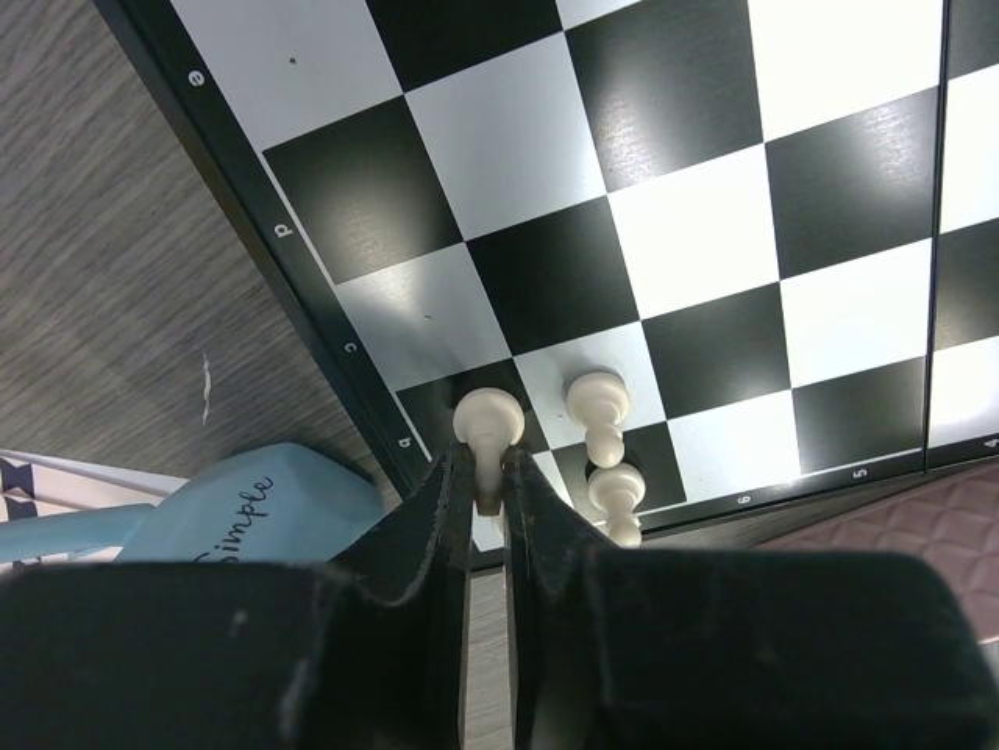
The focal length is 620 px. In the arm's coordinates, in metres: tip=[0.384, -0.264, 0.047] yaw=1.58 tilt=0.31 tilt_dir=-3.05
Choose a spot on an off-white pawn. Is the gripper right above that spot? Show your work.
Off-white pawn: at (487, 414)
Spot straight below the gripper: (489, 419)
Offset right in the picture ≈ 0.000 m
Offset up in the picture ≈ 0.007 m
Picture right, in the arm's axes = (cos(yaw), sin(yaw)) = (cos(1.58), sin(1.58)) = (-0.009, 1.000)
Picture up, in the arm's axes = (-sin(yaw), cos(yaw)) = (-1.000, -0.009)
Move = offset right × picture right + offset up × picture up = 0.000 × (-0.009, 1.000) + 0.007 × (-1.000, -0.009) = (-0.007, 0.000) m
Target = tip + move = (0.384, -0.264) + (-0.007, 0.000) = (0.377, -0.264) m
Length of the move = √((-0.007)² + 0.000²) = 0.007 m
Lined up (within 0.02 m)? 0.007 < 0.02, so yes
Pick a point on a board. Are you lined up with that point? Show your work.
Board: at (726, 203)
Spot straight below the gripper: (489, 419)
Offset right in the picture ≈ 0.050 m
Offset up in the picture ≈ 0.059 m
Picture right, in the arm's axes = (cos(yaw), sin(yaw)) = (cos(1.58), sin(1.58)) = (-0.009, 1.000)
Picture up, in the arm's axes = (-sin(yaw), cos(yaw)) = (-1.000, -0.009)
Move = offset right × picture right + offset up × picture up = 0.050 × (-0.009, 1.000) + 0.059 × (-1.000, -0.009) = (-0.059, 0.049) m
Target = tip + move = (0.384, -0.264) + (-0.059, 0.049) = (0.325, -0.215) m
Length of the move = √((-0.059)² + 0.049²) = 0.077 m
Lined up (within 0.02 m)? 0.077 ≥ 0.02, so no
